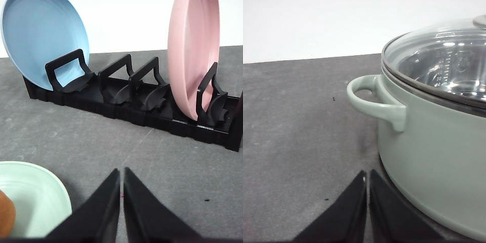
<question>Please determine how far apart the point at [62, 55] and the pink plate at [193, 56] are. Report lengths in cm.</question>
<answer>Around 27.5 cm.</answer>
<question>Please determine how far apart the point at [91, 143] and the point at [84, 91] are. Report lengths in cm.</question>
<answer>Around 16.6 cm.</answer>
<question>Please determine how far apart the point at [65, 196] and the point at [49, 121] are. Report lengths in cm.</question>
<answer>Around 19.7 cm.</answer>
<question>Please determine how far apart the point at [213, 122] and the point at [30, 232] are. Report lengths in cm.</question>
<answer>Around 26.2 cm.</answer>
<question>the pink plate at [193, 56] further than 60 cm from cam
Return a boolean.</question>
<answer>False</answer>
<question>Which is nearer in depth, the point at [213, 122] or the point at [30, 232]?</question>
<answer>Going with the point at [30, 232].</answer>
